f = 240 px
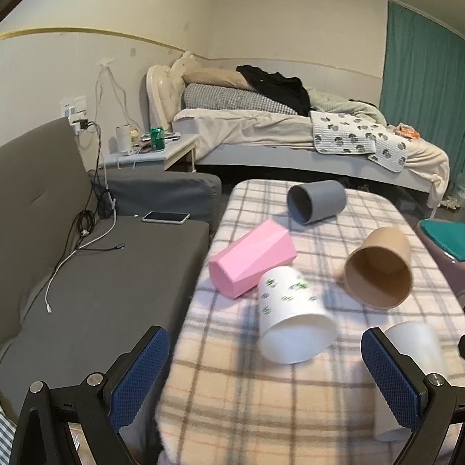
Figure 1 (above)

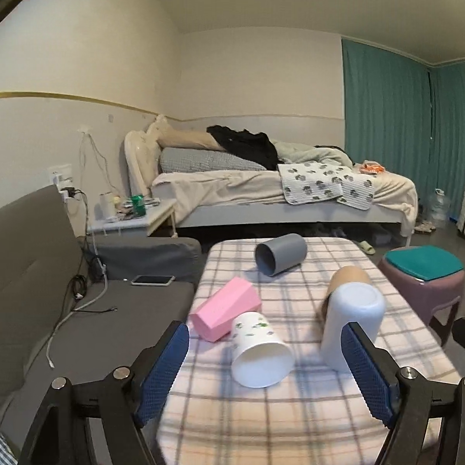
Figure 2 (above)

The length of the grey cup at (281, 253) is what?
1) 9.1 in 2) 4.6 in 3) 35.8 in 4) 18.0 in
2
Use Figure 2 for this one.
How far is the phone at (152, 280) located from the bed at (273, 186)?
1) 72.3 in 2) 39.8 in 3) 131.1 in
2
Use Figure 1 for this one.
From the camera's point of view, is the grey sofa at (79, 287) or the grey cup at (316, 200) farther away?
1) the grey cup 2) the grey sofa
2
